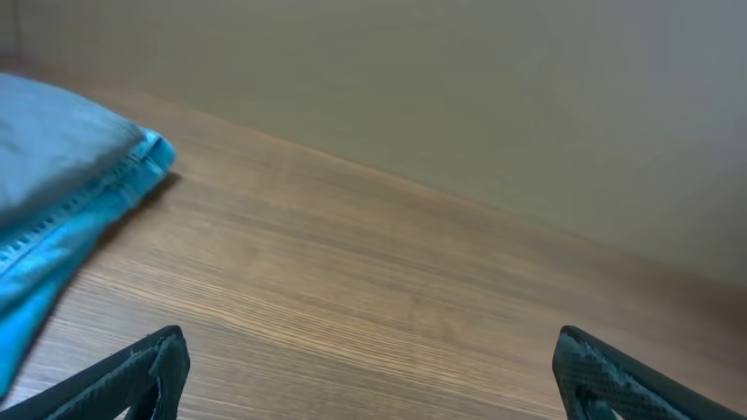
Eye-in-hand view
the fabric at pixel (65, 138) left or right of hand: left
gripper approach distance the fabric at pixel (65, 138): 21.8 centimetres
